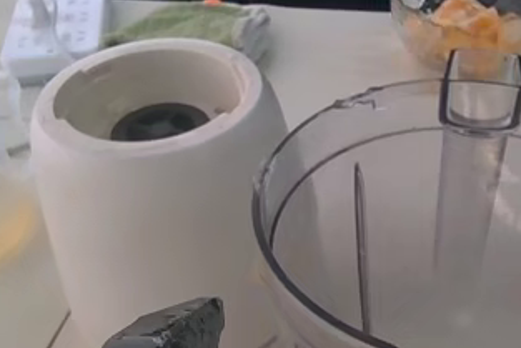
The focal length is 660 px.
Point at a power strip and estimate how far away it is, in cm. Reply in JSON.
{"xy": [32, 57], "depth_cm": 58.4}
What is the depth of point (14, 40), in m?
0.604
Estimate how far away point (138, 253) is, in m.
0.286
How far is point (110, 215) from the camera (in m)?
0.276
